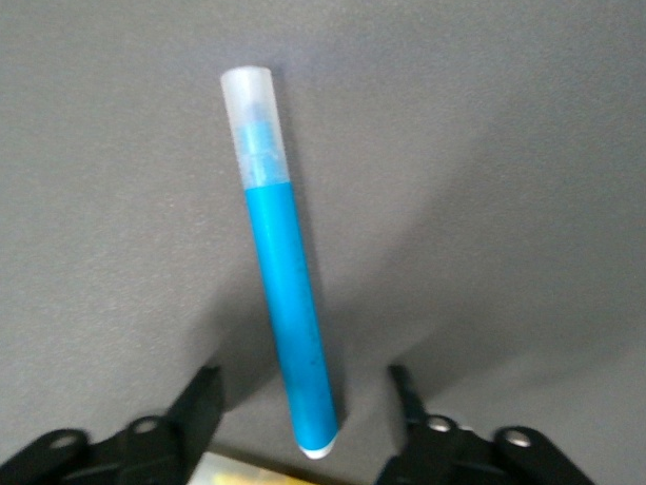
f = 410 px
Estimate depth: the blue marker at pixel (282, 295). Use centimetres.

13.1 cm.

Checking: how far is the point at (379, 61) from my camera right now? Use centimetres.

12.9 cm.

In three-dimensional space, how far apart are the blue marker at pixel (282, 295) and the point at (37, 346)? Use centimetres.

9.5 cm.

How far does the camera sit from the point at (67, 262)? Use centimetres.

14.1 cm.

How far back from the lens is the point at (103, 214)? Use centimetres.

13.8 cm.

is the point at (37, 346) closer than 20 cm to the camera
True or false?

True.

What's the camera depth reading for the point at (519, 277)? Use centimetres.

14.3 cm.

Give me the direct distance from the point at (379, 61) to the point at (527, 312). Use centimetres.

10.1 cm.

